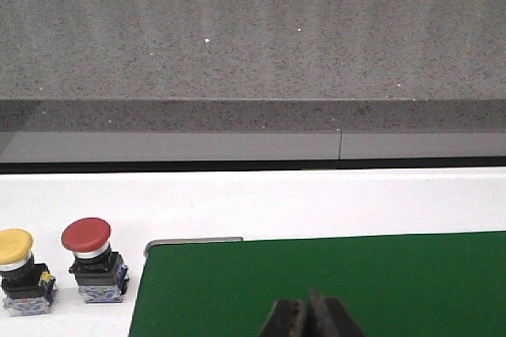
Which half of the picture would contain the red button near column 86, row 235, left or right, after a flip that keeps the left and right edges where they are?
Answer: left
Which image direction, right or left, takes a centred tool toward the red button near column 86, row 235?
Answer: left
